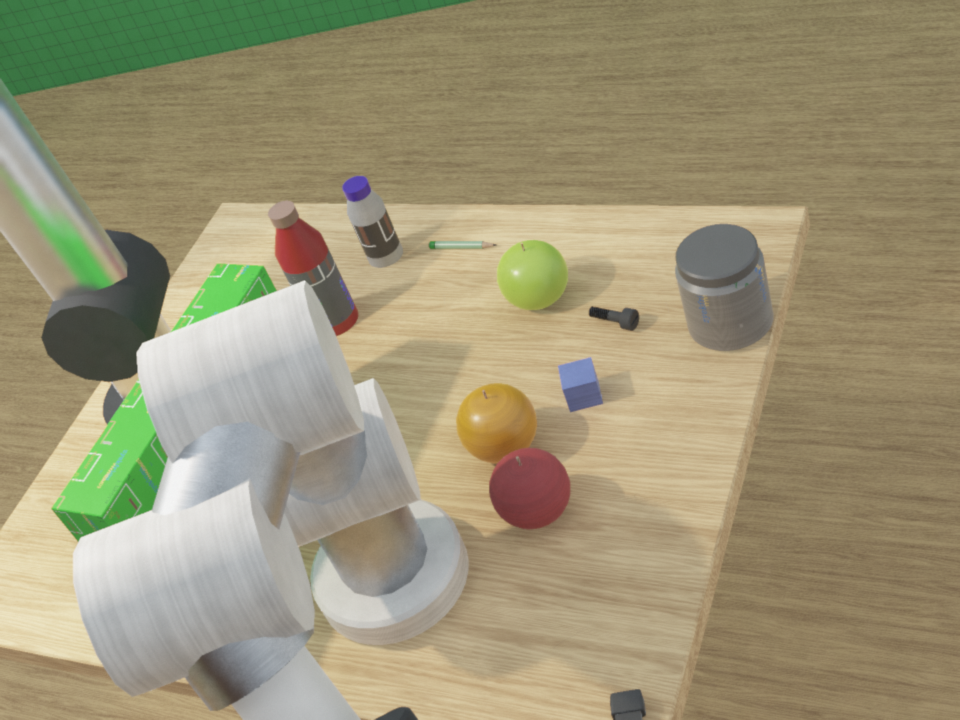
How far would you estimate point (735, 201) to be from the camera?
2.777m

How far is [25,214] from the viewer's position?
122.2 cm

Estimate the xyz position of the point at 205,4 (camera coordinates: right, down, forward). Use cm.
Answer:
(-79.2, -102.6, 377.1)

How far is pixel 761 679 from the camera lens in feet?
6.533

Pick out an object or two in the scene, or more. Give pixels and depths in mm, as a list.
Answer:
- pen (459,244): 1509 mm
- bottle (371,223): 1487 mm

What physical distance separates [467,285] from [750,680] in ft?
2.914

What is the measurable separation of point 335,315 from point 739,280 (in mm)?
463

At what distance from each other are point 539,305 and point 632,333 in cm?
10.5

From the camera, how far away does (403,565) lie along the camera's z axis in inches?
44.79

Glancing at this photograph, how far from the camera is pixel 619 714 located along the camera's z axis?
40.67 inches

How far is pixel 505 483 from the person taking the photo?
116.3cm

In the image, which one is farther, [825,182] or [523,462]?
[825,182]

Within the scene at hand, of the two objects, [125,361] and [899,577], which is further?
[899,577]

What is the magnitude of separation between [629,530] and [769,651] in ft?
3.131

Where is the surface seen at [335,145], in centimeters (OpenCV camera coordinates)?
(-37.2, -55.2, 336.2)

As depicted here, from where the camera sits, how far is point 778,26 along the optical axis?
10.442 feet

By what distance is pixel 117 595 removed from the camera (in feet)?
2.603
